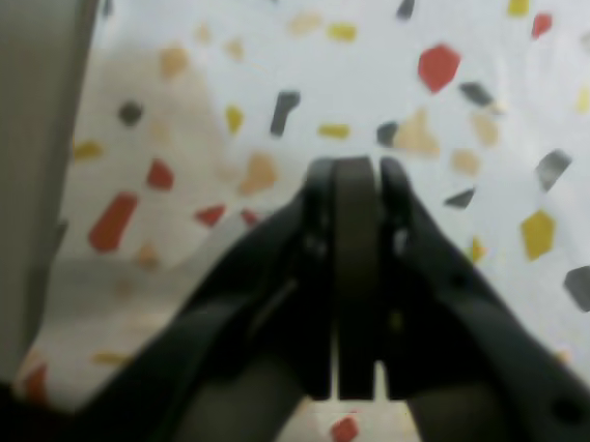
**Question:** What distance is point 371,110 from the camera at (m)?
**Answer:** 0.175 m

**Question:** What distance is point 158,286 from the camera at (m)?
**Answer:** 0.189 m

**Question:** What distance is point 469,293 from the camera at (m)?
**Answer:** 0.081 m

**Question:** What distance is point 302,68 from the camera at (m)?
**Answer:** 0.177 m

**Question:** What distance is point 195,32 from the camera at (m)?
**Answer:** 0.180 m

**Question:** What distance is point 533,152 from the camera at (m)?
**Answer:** 0.168 m

